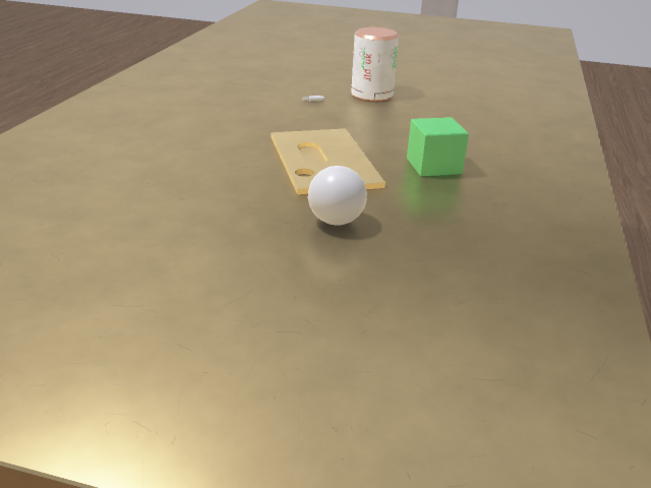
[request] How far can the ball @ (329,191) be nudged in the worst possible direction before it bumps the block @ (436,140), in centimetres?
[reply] 13.9 cm
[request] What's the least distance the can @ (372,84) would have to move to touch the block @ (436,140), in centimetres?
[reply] 23.8 cm
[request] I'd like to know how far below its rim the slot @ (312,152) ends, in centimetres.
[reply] 0.6 cm
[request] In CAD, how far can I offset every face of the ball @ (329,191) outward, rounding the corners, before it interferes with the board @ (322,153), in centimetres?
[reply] 4.5 cm
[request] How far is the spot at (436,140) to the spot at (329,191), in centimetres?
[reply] 21.2 cm
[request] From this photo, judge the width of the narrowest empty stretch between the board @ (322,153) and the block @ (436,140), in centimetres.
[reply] 5.7 cm
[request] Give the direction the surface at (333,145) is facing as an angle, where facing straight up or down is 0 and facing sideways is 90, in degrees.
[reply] 0°
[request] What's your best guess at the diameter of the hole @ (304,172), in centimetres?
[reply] 2.5 cm
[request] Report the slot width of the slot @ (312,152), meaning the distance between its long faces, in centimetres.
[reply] 3.1 cm
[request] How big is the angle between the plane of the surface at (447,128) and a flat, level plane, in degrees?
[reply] 1°
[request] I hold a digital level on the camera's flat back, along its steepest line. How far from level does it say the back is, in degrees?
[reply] 59°
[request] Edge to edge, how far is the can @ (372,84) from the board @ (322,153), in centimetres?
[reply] 15.6 cm
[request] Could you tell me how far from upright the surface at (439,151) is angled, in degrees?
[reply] 0°
